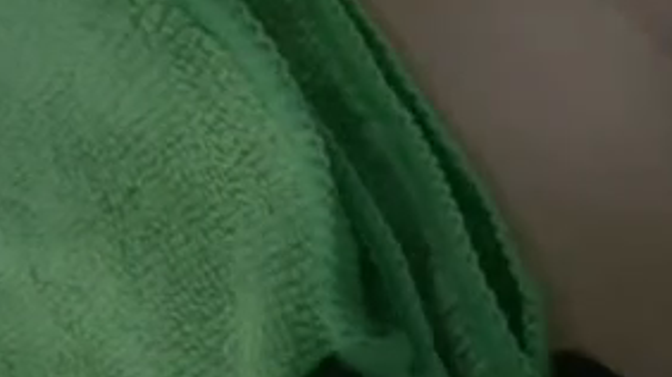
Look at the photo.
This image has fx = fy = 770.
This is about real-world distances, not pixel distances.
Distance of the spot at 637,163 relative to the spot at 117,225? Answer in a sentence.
The Euclidean distance from the spot at 117,225 to the spot at 637,163 measures 76 millimetres.
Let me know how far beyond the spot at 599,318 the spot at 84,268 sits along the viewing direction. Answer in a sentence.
The front-to-back separation from the spot at 599,318 back to the spot at 84,268 is 25 millimetres.
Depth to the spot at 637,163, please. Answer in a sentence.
The spot at 637,163 lies at roughly 94 millimetres from the camera.
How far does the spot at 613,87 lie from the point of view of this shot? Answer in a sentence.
Along the camera's viewing axis, the spot at 613,87 is 94 millimetres out.
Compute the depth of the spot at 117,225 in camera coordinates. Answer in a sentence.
The camera's distance to the spot at 117,225 comes out to 120 millimetres.
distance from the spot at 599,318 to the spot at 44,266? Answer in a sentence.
The vector from the spot at 599,318 to the spot at 44,266 has a length of 87 millimetres.
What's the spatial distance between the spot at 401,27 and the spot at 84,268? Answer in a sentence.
The direct distance between the spot at 401,27 and the spot at 84,268 works out to 62 millimetres.
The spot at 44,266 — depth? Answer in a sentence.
Seen from the camera, the spot at 44,266 lies at a depth of 128 millimetres.
